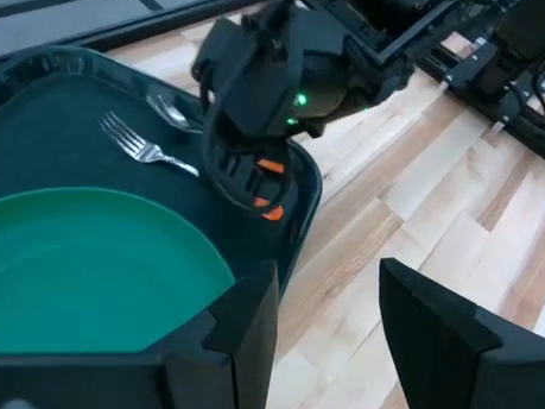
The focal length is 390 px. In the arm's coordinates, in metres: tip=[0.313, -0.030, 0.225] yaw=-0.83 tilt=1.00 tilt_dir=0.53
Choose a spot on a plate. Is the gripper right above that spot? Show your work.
Plate: at (68, 270)
Where the gripper would land: (214, 403)
Gap right in the image ≈ -0.128 m
Gap up in the image ≈ 0.088 m
Image right, in the arm's axes = (cos(yaw), sin(yaw)) = (cos(-0.83), sin(-0.83)) = (0.675, -0.738)
Image up, in the arm's axes = (-sin(yaw), cos(yaw)) = (0.738, 0.675)
Move = gap right · image right + gap up · image up = -0.128 · (0.675, -0.738) + 0.088 · (0.738, 0.675) = (-0.021, 0.154) m
Target = tip + move = (0.313, -0.030) + (-0.021, 0.154) = (0.292, 0.124) m
Distance to move = √((-0.021)² + 0.154²) = 0.155 m
Lined up (within 0.02 m)? 0.155 ≥ 0.02, so no
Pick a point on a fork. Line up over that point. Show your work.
Fork: at (139, 148)
Where the gripper would land: (214, 403)
Gap right in the image ≈ -0.105 m
Gap up in the image ≈ 0.237 m
Image right, in the arm's axes = (cos(yaw), sin(yaw)) = (cos(-0.83), sin(-0.83)) = (0.675, -0.738)
Image up, in the arm's axes = (-sin(yaw), cos(yaw)) = (0.738, 0.675)
Move = gap right · image right + gap up · image up = -0.105 · (0.675, -0.738) + 0.237 · (0.738, 0.675) = (0.104, 0.237) m
Target = tip + move = (0.313, -0.030) + (0.104, 0.237) = (0.417, 0.207) m
Distance to move = √(0.104² + 0.237²) = 0.259 m
Lined up already (within 0.02 m)? 0.259 ≥ 0.02, so no
